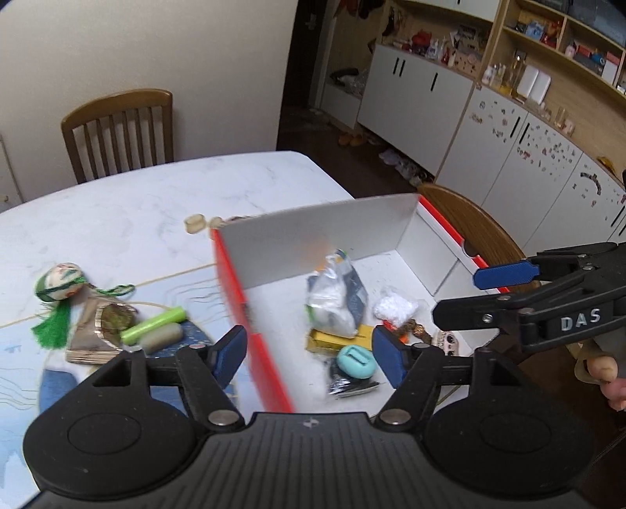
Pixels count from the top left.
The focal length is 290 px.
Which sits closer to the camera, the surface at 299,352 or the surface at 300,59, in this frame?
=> the surface at 299,352
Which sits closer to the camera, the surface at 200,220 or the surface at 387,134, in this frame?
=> the surface at 200,220
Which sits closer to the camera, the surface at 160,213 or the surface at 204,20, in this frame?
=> the surface at 160,213
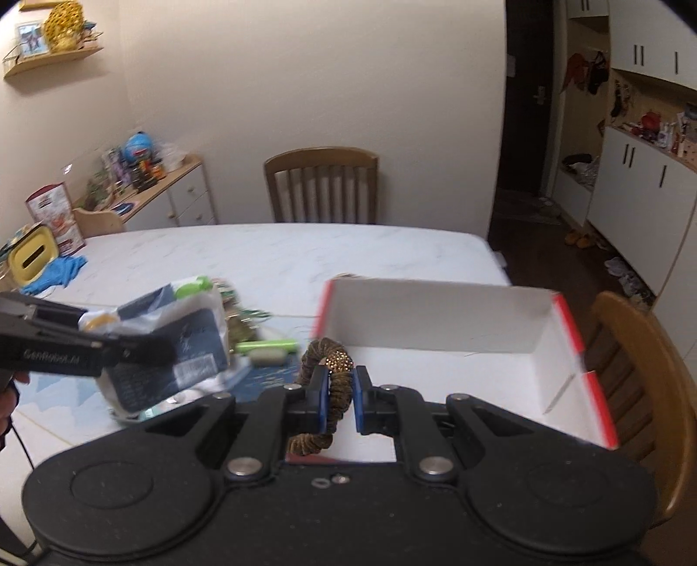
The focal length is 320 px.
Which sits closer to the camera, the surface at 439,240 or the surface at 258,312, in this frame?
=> the surface at 258,312
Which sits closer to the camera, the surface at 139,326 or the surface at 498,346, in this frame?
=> the surface at 139,326
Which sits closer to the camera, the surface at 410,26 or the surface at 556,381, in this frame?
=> the surface at 556,381
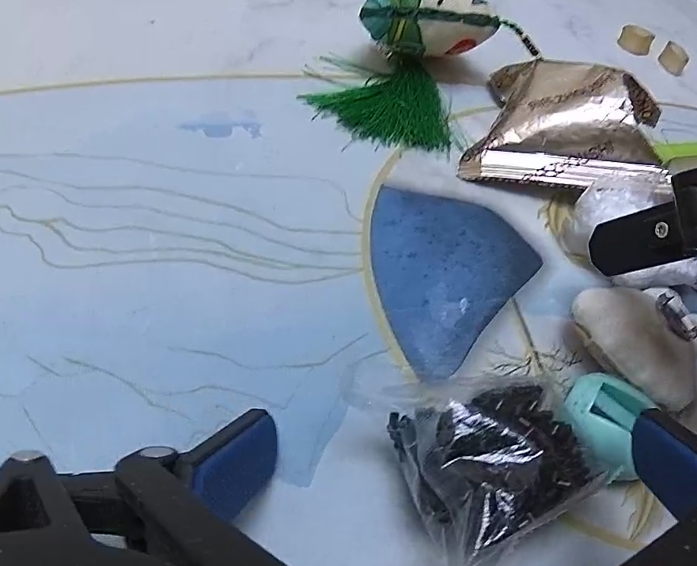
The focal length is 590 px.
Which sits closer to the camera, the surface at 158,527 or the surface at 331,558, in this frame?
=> the surface at 158,527
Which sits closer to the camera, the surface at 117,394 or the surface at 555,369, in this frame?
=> the surface at 117,394
